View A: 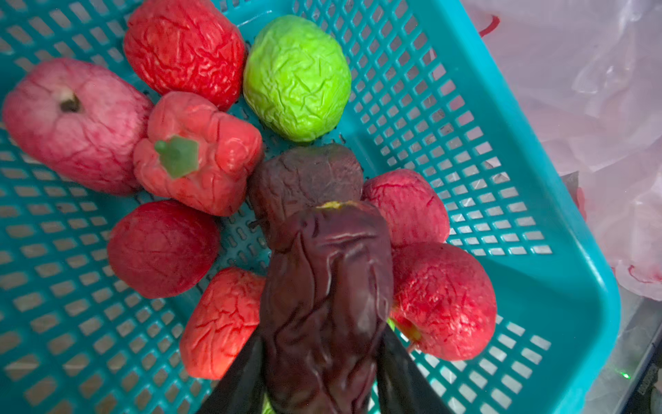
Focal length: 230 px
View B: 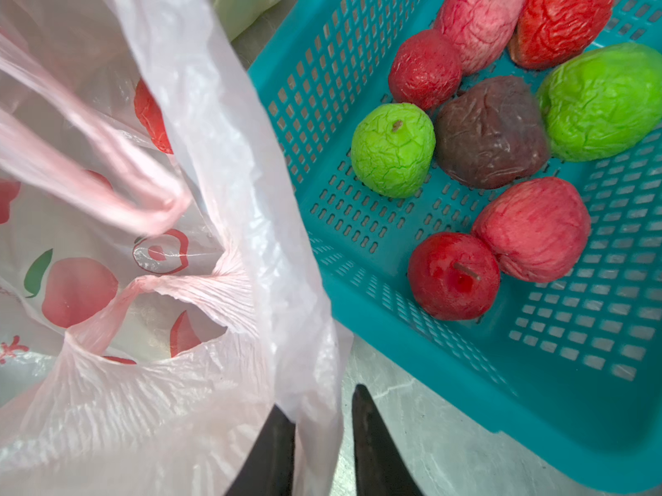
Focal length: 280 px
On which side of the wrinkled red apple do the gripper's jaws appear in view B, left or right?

Left.

